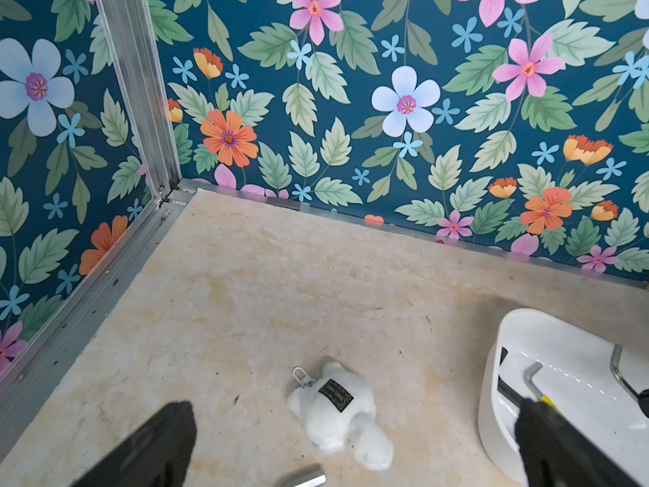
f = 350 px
The spot at pixel 70,202 has a depth from the camera of 45.0 centimeters.
The spot at pixel 101,109 has a depth from the camera of 46.1 centimeters.
The spot at pixel 391,156 has a depth from the camera of 49.1 centimeters.
The spot at pixel 569,131 has a depth from the camera of 41.1 centimeters.
The spot at pixel 230,475 has a depth from the camera of 32.3 centimeters.
The spot at pixel 39,246 has a depth from the camera of 42.4 centimeters.
